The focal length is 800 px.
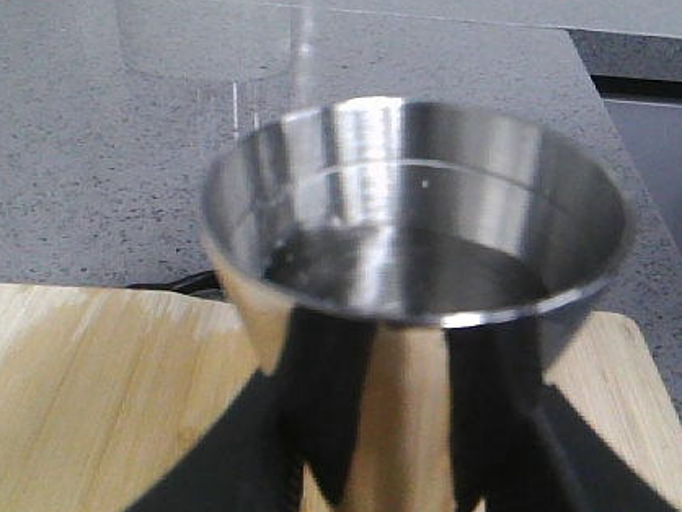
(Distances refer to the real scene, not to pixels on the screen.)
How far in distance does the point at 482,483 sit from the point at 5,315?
0.23 m

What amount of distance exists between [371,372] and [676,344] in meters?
0.28

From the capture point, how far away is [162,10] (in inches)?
24.46

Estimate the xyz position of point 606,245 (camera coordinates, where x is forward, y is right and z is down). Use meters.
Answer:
(0.088, 0.029, -0.001)

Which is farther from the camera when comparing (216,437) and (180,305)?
(180,305)

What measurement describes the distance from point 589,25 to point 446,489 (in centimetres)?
63.4

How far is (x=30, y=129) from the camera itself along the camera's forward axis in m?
0.45

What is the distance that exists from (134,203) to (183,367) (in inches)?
5.45

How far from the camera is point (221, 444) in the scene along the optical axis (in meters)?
0.09

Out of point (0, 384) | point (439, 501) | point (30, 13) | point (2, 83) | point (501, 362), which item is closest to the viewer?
point (501, 362)

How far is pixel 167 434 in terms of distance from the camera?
0.25m

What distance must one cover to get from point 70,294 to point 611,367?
0.20m

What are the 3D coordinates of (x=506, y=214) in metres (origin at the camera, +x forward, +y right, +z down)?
(0.108, 0.022, -0.006)

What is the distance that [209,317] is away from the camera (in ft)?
0.98

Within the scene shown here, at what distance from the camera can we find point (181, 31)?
1.926 feet

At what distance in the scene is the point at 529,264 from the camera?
0.351ft

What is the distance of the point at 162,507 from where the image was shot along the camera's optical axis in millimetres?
80

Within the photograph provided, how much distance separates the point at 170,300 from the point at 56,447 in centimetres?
7.1

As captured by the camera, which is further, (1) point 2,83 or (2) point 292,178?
(1) point 2,83

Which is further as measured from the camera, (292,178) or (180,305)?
(180,305)

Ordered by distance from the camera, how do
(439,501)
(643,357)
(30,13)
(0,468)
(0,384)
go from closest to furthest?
(439,501), (0,468), (0,384), (643,357), (30,13)

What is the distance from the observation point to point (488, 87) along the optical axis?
53.5 cm

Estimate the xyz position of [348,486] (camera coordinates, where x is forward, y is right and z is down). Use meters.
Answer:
(0.098, 0.001, 0.027)
